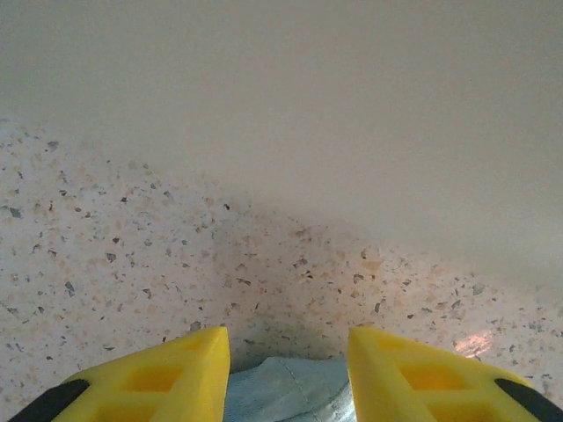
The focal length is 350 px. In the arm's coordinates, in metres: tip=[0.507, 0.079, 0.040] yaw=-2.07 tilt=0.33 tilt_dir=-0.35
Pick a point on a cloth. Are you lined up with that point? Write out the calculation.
Cloth: at (288, 390)
Where the gripper would land: (291, 304)
Gap right in the image ≈ 0.000 m
Gap up in the image ≈ -0.024 m
Image right, in the arm's axes = (cos(yaw), sin(yaw)) = (cos(-2.07), sin(-2.07)) = (-0.479, -0.878)
Image up, in the arm's axes = (-sin(yaw), cos(yaw)) = (0.878, -0.479)
Move = gap right × image right + gap up × image up = 0.000 × (-0.479, -0.878) + (-0.024) × (0.878, -0.479) = (-0.021, 0.011) m
Goal = tip + move = (0.507, 0.079) + (-0.021, 0.011) = (0.486, 0.090) m
Distance to move = √((-0.021)² + 0.011²) = 0.024 m
Lined up (within 0.02 m)? 0.024 ≥ 0.02, so no
